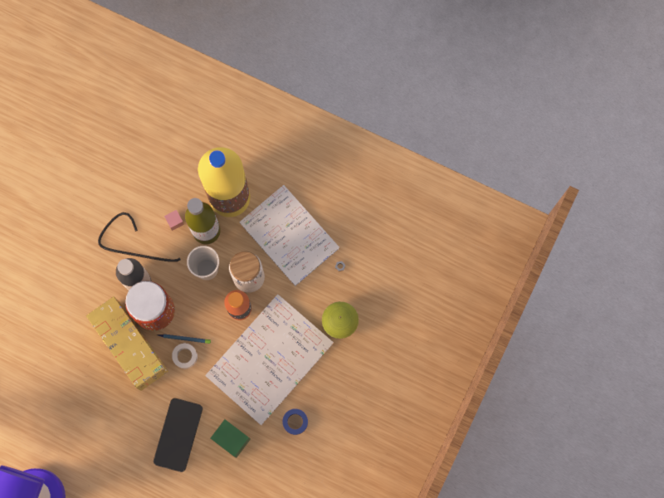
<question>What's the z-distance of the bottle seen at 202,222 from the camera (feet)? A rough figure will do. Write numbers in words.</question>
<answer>Eight feet</answer>
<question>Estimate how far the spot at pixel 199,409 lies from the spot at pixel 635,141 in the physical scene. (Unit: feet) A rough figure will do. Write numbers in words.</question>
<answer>Six feet</answer>
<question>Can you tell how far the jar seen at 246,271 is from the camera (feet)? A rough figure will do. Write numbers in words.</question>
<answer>Eight feet</answer>
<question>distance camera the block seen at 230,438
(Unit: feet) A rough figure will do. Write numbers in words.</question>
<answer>Eight feet</answer>
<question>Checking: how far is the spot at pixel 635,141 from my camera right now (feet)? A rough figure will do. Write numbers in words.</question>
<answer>Twelve feet</answer>
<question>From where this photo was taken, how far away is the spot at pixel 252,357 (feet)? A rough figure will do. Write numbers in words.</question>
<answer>Nine feet</answer>
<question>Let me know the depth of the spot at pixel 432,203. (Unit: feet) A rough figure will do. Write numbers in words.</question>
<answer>Nine feet</answer>
